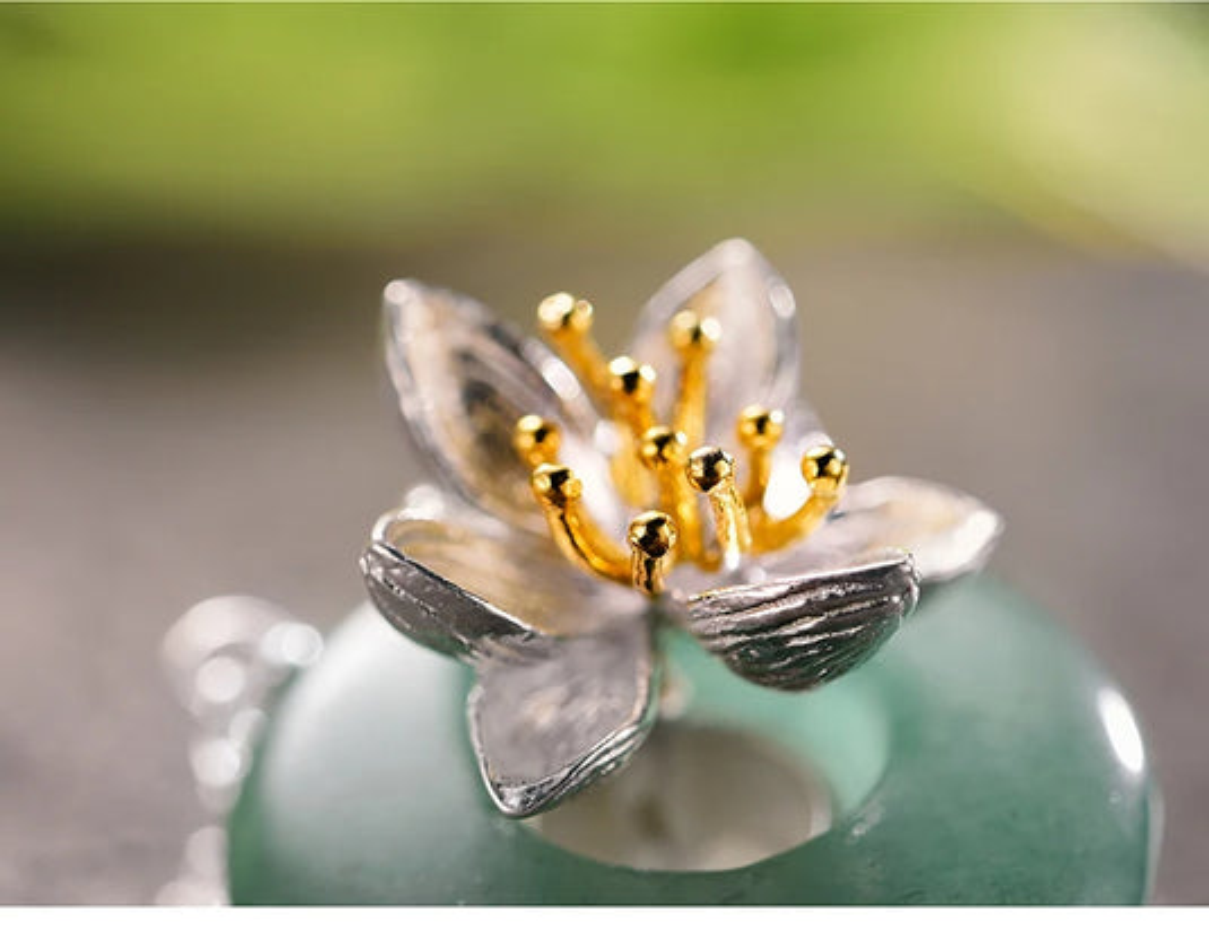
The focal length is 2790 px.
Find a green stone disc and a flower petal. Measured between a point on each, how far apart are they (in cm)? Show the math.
Green stone disc: pixel (880, 748), depth: about 6.1 cm
Flower petal: pixel (480, 586), depth: about 5.9 cm
Offset across the image: about 0.9 cm
Depth offset = 6.1 - 5.9 = 0.2 cm
Distance = sqrt(offset across the image^2 + depth offset^2) = sqrt(0.9^2 + 0.2^2) = 0.9 cm
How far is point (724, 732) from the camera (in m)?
0.064
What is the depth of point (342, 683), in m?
0.063
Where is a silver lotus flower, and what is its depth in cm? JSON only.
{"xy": [597, 488], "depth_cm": 6.1}
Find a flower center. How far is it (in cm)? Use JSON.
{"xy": [667, 461], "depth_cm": 5.7}
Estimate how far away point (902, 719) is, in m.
0.061
